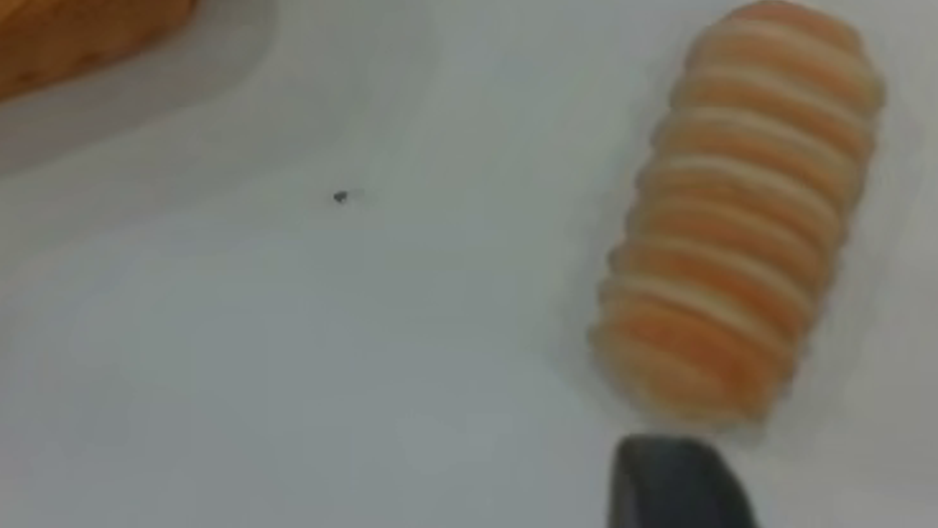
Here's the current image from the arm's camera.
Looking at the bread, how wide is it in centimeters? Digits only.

6.4

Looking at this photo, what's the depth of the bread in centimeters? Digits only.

46.7

